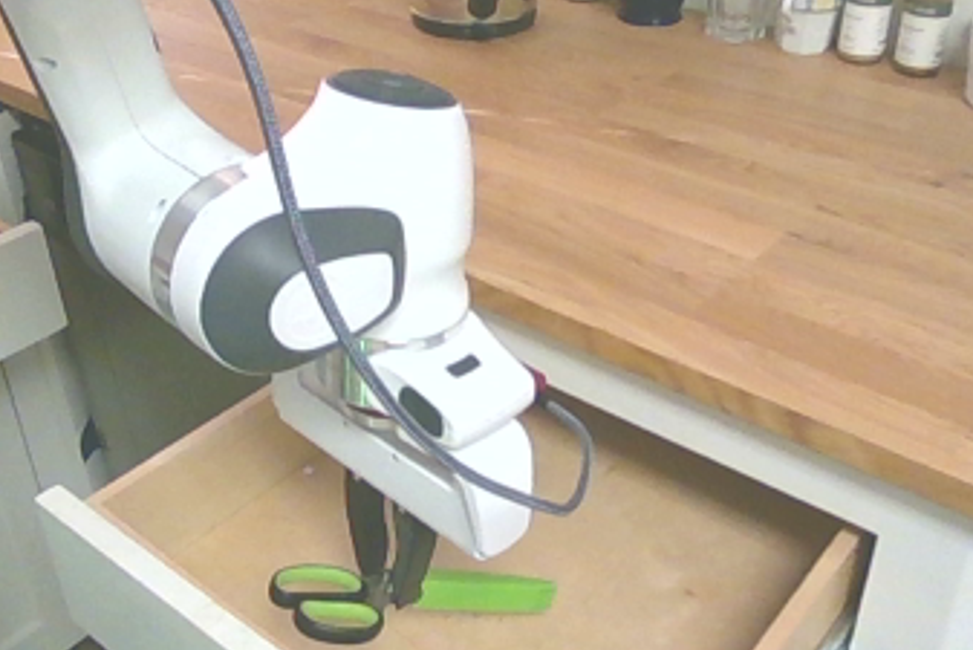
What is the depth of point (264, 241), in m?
0.50
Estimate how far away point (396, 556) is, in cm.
69.6
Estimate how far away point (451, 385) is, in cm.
59.4
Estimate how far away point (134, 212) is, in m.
0.55
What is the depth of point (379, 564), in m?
0.73
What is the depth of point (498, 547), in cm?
61.5
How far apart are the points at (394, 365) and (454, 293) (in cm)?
5.2
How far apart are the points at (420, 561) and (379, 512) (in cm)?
4.0
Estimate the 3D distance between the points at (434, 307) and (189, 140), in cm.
15.5
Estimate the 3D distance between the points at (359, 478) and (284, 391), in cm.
7.5
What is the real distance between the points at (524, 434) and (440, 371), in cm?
6.0
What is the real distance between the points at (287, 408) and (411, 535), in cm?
11.9
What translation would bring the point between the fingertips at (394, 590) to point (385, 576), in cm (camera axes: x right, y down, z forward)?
-0.6, -0.9, 0.4
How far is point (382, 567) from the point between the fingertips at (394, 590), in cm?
1.8
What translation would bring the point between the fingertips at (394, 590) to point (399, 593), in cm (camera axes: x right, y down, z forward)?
0.5, -0.5, -2.7
